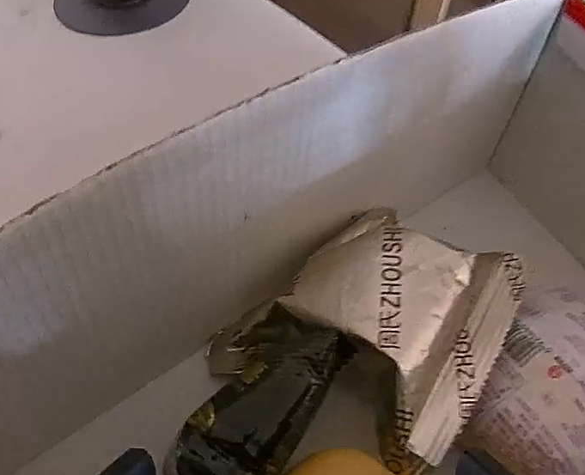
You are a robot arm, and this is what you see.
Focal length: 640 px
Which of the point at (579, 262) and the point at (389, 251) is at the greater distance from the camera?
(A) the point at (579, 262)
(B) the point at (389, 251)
(A)
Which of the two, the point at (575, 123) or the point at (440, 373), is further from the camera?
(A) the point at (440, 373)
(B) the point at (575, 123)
(B)
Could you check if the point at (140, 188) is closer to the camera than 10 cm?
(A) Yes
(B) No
(B)
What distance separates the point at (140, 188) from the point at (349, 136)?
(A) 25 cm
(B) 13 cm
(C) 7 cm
(C)
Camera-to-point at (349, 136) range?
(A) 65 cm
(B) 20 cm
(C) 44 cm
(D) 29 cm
(B)
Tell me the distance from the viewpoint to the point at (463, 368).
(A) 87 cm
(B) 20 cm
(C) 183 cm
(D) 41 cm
(B)
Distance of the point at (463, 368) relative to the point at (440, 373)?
1 cm.
